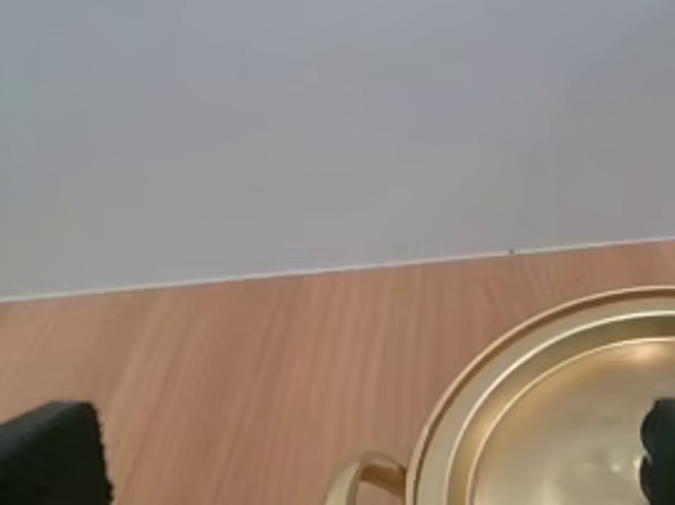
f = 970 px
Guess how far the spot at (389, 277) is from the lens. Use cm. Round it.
I'd say 53 centimeters.
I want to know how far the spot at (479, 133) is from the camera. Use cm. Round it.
That's 48 centimeters.
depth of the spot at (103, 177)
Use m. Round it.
Looks like 0.52 meters.
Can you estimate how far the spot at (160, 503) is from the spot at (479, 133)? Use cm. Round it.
Looks like 23 centimeters.
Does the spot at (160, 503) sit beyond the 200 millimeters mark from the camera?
yes
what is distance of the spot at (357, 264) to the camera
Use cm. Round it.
Somewhere near 54 centimeters.
